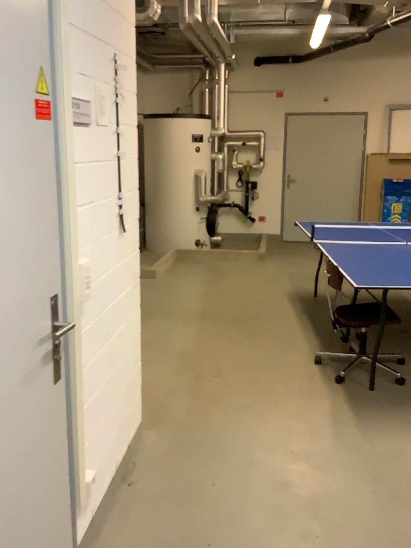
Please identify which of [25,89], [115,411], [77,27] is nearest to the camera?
[25,89]

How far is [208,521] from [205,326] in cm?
246

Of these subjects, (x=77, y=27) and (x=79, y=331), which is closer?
(x=77, y=27)

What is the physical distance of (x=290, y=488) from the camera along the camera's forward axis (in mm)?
2586

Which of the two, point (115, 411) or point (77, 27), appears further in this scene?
point (115, 411)

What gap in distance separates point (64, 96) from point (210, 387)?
92.7 inches

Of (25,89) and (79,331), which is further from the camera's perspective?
(79,331)

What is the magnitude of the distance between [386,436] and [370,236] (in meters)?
1.86

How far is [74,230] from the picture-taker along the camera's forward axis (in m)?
1.83

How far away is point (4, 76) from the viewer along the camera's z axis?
51.8 inches

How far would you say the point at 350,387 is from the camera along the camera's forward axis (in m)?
3.60

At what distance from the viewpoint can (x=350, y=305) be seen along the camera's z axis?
151 inches

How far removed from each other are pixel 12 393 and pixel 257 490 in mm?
1497

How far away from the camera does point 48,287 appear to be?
65.4 inches

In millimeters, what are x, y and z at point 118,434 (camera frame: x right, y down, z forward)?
(-369, 677, 2380)

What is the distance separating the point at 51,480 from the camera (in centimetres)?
174

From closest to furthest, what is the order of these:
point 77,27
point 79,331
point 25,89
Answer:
point 25,89 < point 77,27 < point 79,331

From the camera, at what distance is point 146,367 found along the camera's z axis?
3897 millimetres

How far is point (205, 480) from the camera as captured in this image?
263 centimetres

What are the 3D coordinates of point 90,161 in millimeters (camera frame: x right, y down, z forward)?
(-421, -411, 2008)

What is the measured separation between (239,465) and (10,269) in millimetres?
1778

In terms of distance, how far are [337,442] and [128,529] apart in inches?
48.0

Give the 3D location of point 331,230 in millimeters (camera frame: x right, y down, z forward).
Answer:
(1050, -358, 4582)
